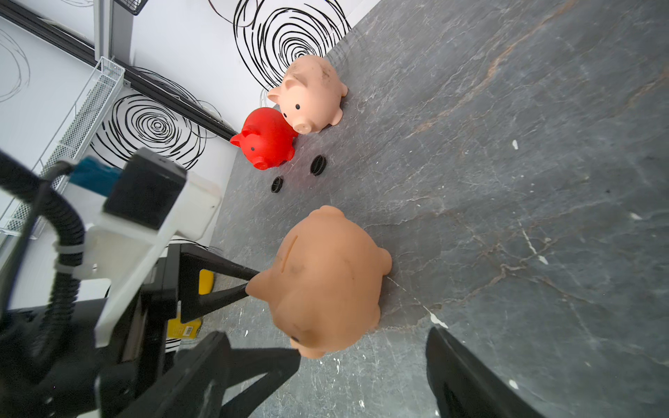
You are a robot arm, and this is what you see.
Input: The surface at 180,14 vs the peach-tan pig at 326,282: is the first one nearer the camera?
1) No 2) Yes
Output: 1
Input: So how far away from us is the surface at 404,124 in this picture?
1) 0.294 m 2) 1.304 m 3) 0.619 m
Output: 1
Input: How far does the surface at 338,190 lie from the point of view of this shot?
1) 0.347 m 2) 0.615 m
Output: 1
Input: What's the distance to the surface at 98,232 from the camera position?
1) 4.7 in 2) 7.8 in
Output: 1
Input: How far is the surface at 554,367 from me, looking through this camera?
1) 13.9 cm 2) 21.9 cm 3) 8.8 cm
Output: 1
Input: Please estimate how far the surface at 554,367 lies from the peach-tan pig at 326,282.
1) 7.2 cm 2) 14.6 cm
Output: 2
